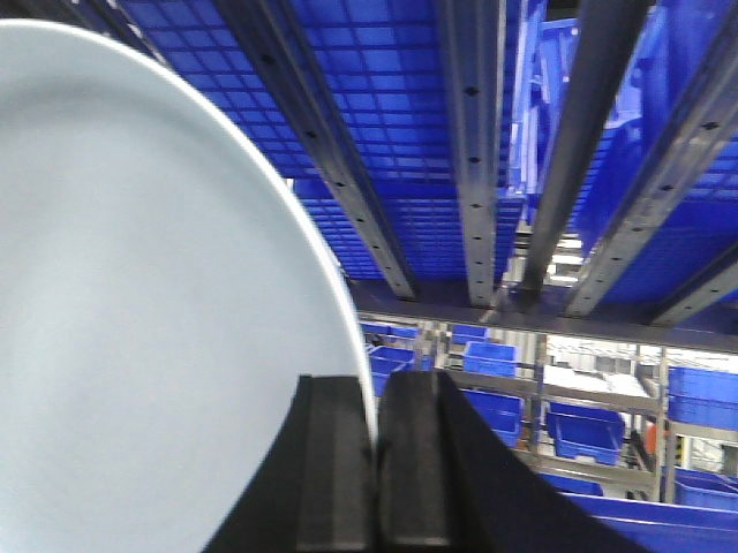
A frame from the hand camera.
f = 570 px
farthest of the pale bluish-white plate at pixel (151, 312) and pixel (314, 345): pale bluish-white plate at pixel (151, 312)
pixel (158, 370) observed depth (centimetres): 15.9
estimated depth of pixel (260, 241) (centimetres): 14.1
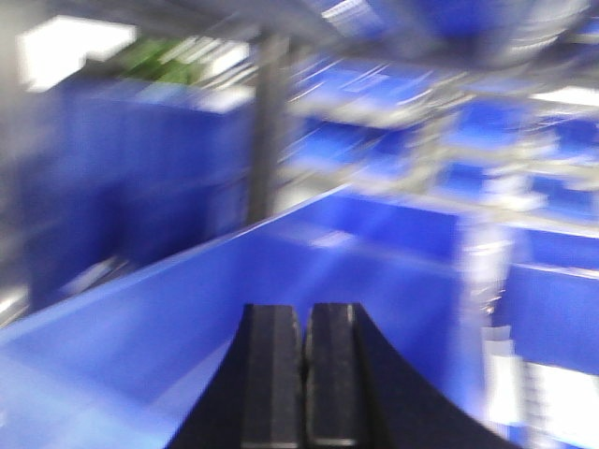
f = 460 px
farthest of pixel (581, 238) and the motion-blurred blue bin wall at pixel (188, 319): pixel (581, 238)
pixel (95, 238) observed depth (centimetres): 79.7
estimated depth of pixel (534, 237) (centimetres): 104.7
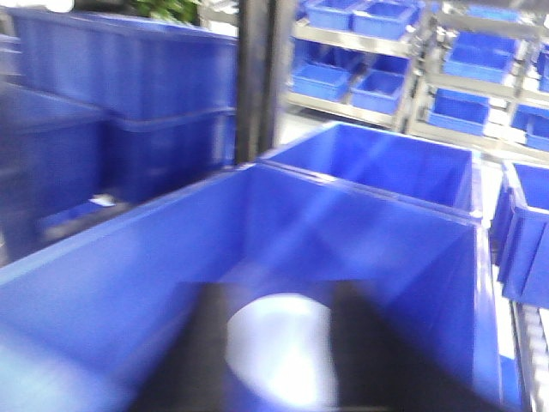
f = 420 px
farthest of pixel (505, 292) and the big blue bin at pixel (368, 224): pixel (505, 292)
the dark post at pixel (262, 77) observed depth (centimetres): 87.4
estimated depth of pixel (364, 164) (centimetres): 103.6
